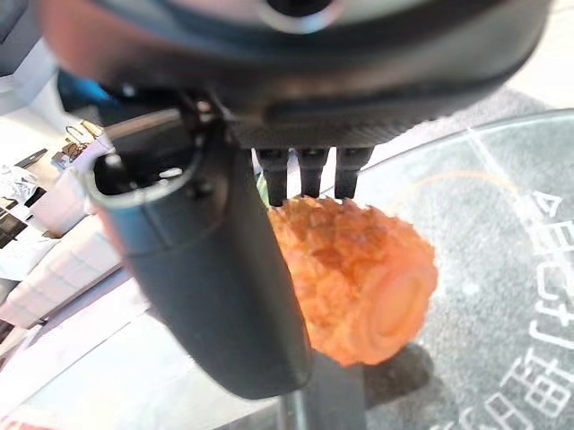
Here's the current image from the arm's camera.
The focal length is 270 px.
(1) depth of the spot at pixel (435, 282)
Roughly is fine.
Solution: 0.13 m.
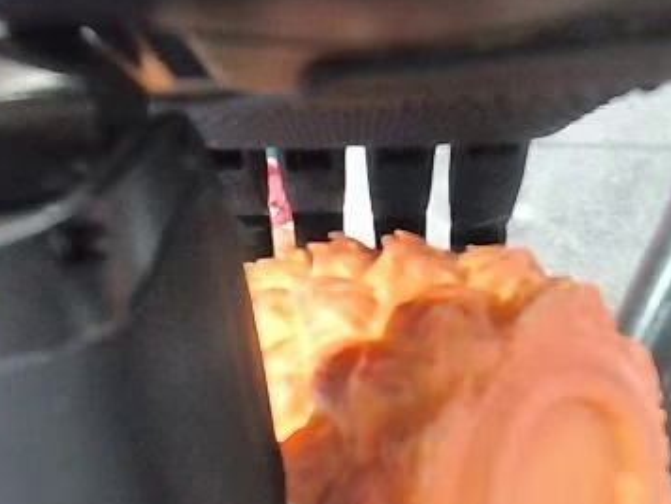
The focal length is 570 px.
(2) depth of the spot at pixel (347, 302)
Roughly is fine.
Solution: 0.09 m.
